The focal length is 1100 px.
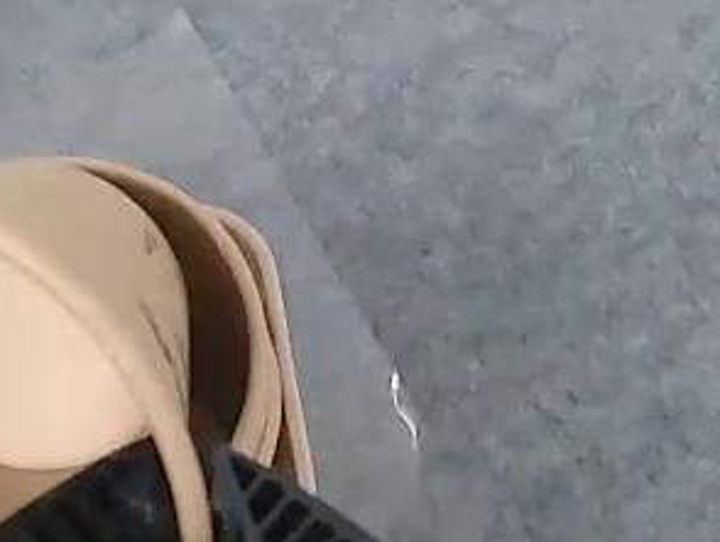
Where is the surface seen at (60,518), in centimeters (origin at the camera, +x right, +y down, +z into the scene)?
(-3.1, 2.6, 11.2)

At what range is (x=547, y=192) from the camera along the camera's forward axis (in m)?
0.436

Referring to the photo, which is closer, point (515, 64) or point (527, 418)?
point (527, 418)

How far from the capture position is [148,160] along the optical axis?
0.427 meters

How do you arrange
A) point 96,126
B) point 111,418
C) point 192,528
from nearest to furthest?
point 192,528 < point 111,418 < point 96,126

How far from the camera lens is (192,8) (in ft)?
1.547

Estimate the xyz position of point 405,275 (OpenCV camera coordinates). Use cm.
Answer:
(1.7, 0.2, 41.0)

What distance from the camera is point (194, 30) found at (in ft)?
1.525

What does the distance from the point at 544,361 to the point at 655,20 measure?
0.580 ft

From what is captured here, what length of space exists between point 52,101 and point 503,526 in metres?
0.240

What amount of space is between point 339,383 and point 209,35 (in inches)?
6.66

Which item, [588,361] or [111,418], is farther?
[588,361]

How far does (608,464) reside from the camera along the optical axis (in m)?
0.382

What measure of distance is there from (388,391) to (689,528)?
108mm

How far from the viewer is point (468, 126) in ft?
1.470

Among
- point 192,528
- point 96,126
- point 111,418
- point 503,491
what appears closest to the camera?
point 192,528

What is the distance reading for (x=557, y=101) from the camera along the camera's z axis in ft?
1.507

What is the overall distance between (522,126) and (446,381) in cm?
12.0

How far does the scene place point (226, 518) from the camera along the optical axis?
0.394ft

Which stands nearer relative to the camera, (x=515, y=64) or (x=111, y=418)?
(x=111, y=418)

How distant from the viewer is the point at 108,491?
0.119 m

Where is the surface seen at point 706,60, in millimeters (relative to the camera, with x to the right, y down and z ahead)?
(145, -89, 482)

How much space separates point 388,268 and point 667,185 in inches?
4.72
